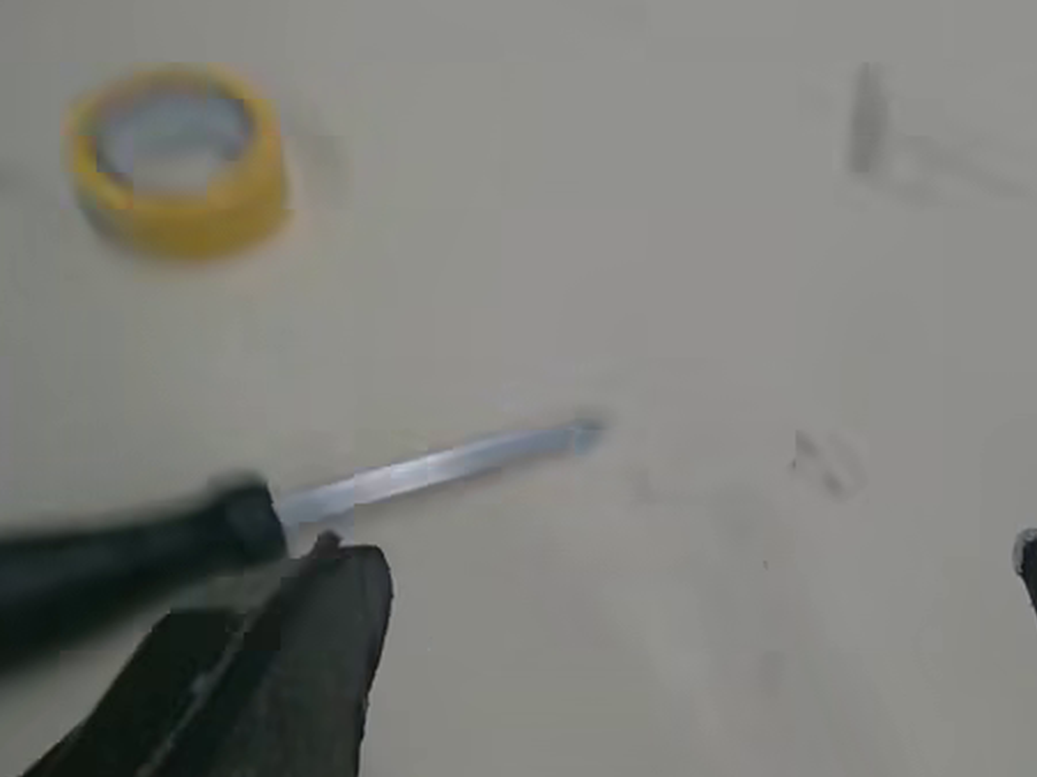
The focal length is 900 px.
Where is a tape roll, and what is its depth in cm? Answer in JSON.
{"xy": [175, 157], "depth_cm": 22.8}
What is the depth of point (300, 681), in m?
0.073
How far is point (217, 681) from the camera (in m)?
0.063
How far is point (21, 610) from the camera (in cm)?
16.1
